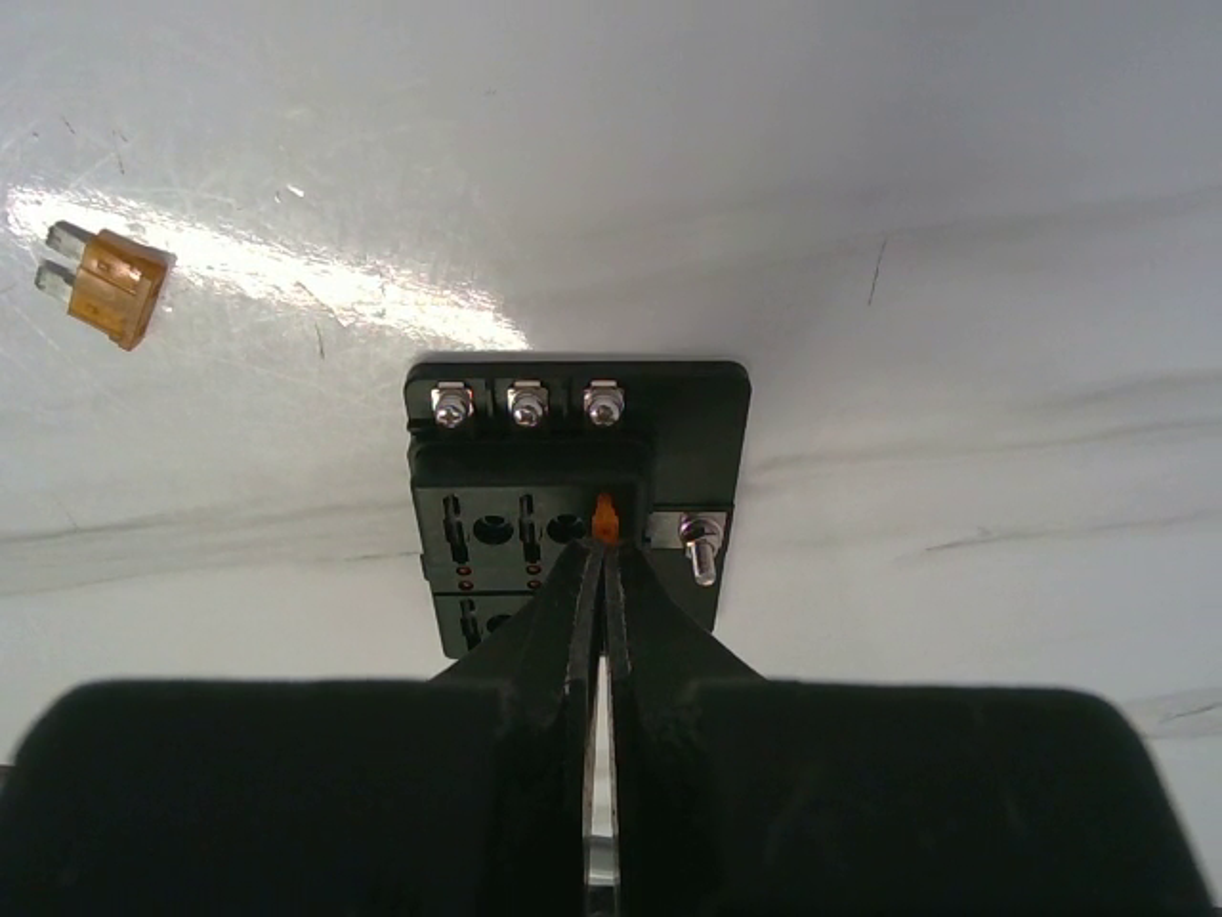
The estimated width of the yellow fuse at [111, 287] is 0.021 m.
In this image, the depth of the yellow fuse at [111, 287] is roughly 0.136 m.
